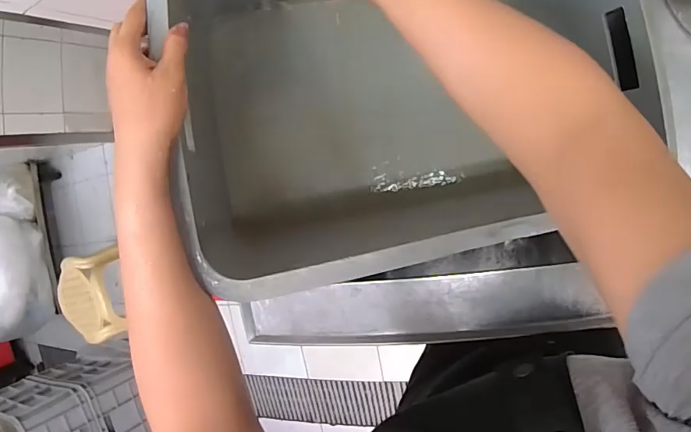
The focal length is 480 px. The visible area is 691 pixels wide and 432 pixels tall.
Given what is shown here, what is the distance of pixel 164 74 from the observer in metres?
0.335

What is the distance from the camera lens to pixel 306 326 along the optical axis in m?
0.713

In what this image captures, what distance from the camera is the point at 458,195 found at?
67.1 centimetres

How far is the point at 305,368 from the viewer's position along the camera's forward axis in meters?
1.781

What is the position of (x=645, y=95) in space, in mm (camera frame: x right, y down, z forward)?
(341, -138, 459)

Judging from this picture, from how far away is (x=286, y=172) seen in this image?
2.279ft

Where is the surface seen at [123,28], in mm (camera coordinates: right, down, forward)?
(-185, -148, 340)

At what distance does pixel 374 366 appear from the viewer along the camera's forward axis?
5.521ft

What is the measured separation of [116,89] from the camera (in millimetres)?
328

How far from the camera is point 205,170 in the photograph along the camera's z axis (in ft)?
2.176

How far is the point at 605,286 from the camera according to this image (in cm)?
22.7
